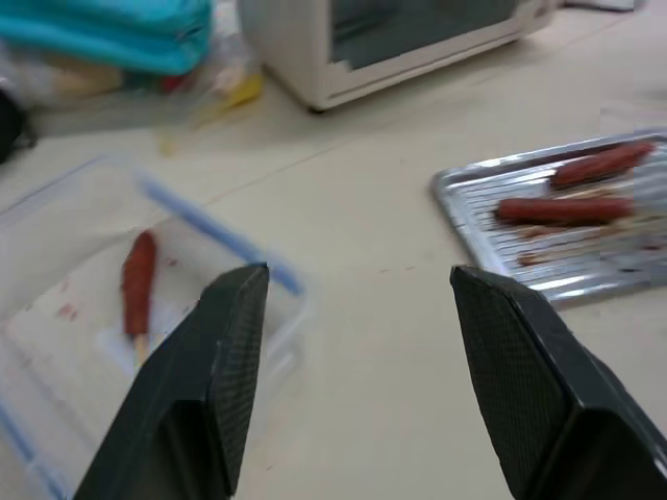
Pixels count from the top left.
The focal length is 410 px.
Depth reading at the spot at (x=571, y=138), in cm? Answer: Its depth is about 37.2cm.
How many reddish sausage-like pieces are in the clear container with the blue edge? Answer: One
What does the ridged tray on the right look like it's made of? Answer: Shiny metal
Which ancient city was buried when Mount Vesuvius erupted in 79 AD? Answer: Pompeii was buried by the eruption, along with nearby towns such as Herculaneum.
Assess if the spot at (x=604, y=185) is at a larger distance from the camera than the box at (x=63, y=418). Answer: yes
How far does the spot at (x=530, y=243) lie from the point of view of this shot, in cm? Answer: The spot at (x=530, y=243) sits about 29.1cm away.
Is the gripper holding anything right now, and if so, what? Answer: No, it's empty
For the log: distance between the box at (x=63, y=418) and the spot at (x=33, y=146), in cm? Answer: Roughly 31.6cm in a straight line.
